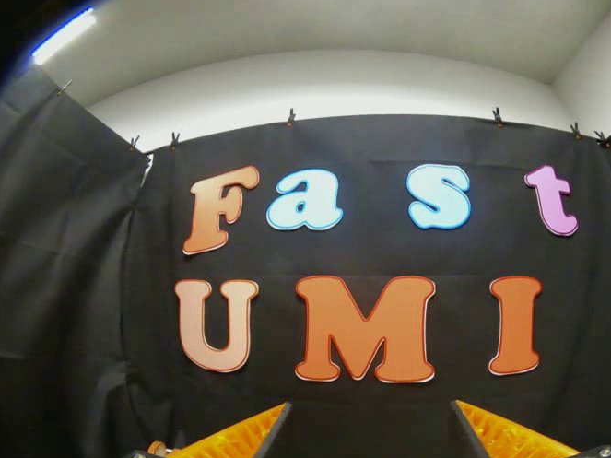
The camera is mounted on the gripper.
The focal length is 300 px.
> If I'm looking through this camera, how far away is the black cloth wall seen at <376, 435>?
572 millimeters
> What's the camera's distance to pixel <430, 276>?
700 millimeters
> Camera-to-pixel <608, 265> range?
553 millimeters
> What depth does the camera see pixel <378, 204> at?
825 millimeters
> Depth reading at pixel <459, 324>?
632 millimeters
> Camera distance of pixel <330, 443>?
594 millimeters
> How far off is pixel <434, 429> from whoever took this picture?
536 millimeters
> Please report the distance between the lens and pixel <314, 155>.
967 millimeters
